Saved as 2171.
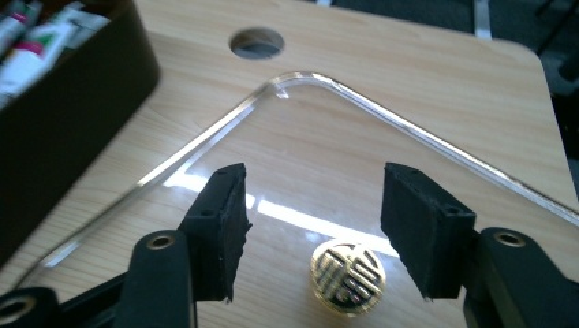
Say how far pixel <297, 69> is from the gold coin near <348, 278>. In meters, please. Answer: That's roughly 0.178 m.
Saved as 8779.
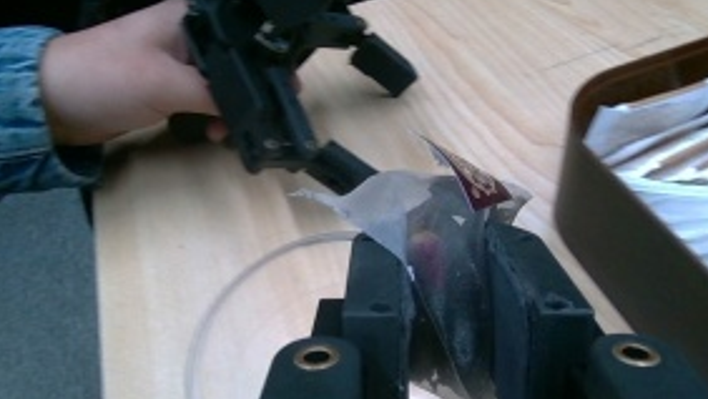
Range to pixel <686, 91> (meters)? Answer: Somewhere near 0.240 m.
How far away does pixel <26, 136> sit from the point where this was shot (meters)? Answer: It's 0.297 m away.
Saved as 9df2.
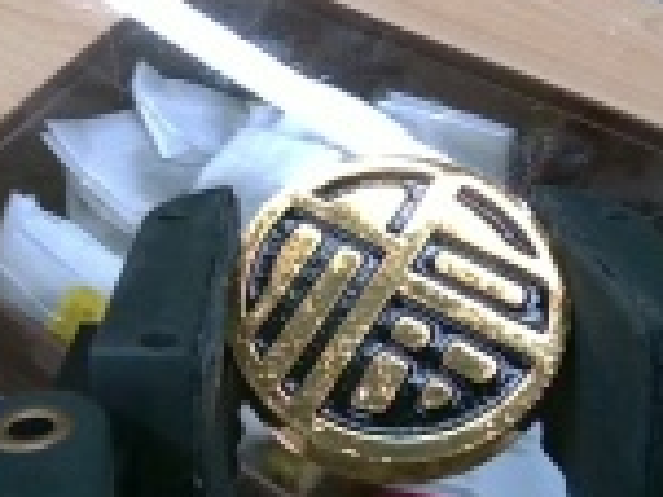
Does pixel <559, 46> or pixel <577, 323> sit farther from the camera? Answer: I think pixel <559, 46>.
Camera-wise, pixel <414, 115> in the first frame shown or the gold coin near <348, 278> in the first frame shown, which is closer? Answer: The gold coin near <348, 278> in the first frame shown is nearer.
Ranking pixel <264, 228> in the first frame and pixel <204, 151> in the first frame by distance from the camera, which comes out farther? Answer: My answer is pixel <204, 151> in the first frame.
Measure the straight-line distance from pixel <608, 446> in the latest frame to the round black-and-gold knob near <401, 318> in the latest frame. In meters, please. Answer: That's roughly 0.021 m.
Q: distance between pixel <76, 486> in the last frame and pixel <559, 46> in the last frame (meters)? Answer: Around 0.321 m.
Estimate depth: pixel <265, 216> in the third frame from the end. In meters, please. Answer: 0.177 m from the camera.
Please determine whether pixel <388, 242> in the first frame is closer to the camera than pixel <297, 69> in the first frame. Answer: yes
